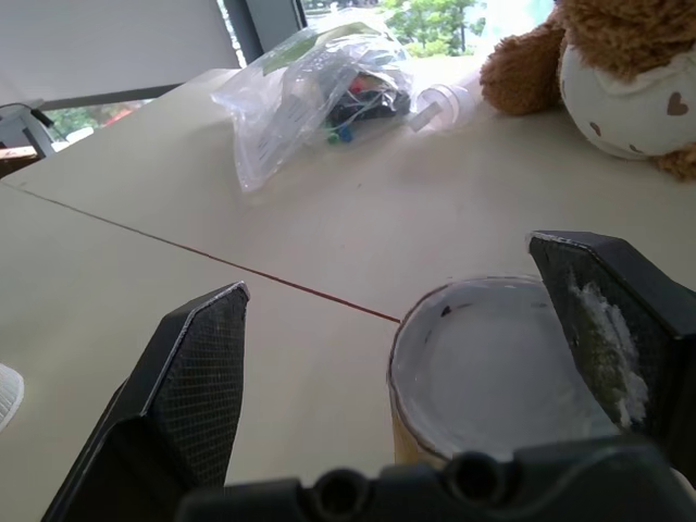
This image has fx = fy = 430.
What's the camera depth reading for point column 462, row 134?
36.1cm
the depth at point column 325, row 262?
26.6cm
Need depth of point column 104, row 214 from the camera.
37.3cm
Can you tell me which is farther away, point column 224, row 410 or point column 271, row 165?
Point column 271, row 165
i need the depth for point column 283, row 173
37.0cm
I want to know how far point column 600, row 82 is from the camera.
23.1cm
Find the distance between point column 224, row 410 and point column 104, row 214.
35.7cm
